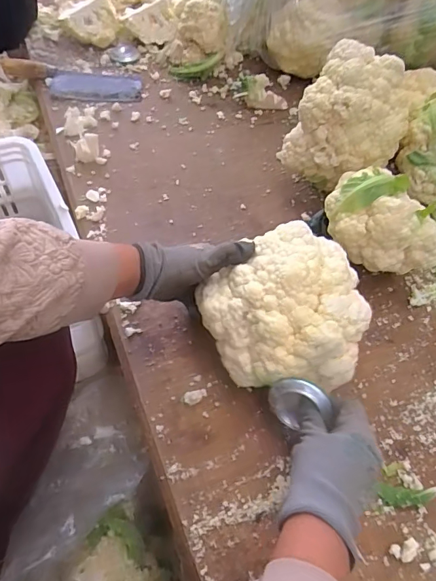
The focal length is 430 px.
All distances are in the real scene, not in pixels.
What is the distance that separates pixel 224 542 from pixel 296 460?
0.351 ft

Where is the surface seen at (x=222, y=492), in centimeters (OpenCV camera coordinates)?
(0.4, 19.4, 41.6)

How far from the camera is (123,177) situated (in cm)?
68.4

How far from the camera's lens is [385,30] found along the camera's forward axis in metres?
0.785

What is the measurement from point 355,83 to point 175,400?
455 mm

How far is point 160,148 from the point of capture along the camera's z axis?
2.408 ft

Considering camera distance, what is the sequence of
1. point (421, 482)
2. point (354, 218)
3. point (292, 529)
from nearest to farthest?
point (292, 529)
point (421, 482)
point (354, 218)

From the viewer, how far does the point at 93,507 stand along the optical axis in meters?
0.470

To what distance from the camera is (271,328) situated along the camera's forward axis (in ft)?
1.336

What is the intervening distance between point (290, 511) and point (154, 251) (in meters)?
0.266

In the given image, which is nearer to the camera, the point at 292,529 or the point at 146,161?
the point at 292,529

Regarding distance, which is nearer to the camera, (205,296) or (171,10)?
(205,296)

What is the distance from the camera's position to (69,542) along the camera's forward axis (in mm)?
455

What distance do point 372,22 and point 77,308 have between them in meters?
0.737

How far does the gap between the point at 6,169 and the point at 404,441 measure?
0.670 metres

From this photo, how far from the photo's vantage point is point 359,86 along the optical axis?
55.9 centimetres

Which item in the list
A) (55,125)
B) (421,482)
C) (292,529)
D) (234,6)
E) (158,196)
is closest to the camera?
(292,529)

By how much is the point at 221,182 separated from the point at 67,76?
16.04 inches

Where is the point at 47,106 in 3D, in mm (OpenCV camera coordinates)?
(-315, -339, 800)

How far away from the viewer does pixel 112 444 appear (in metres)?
0.510

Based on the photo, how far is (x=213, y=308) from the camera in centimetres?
44.1

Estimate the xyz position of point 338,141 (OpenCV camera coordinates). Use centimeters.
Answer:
(16.3, -20.2, 59.0)

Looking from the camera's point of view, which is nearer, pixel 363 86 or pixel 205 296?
pixel 205 296
